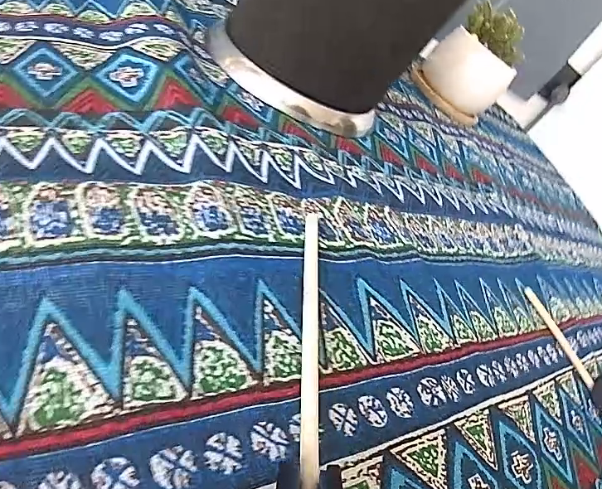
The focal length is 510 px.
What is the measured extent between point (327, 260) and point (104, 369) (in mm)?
102

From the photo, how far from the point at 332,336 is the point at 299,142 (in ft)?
0.381

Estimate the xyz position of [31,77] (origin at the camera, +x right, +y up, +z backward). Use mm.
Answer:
(-106, 72, -178)

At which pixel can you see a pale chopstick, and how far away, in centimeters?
(311,345), 15.9 centimeters

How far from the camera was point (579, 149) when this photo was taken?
0.845 meters

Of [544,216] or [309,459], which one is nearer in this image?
[309,459]

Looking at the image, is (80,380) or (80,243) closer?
(80,380)

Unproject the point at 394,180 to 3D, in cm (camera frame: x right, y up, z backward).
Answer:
(5.1, 3.7, -28.0)

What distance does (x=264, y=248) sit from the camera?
179 millimetres

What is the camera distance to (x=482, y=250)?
0.292 m

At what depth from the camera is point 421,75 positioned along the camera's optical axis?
0.473 meters

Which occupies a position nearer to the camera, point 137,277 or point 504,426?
point 137,277

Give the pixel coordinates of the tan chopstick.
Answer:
(579, 366)

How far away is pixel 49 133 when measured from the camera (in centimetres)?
16.2

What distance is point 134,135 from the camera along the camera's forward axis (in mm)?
183

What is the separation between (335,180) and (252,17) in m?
0.108

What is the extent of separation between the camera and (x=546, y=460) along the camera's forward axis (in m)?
0.192

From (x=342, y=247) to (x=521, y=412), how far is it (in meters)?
0.109

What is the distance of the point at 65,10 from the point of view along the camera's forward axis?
0.227 metres
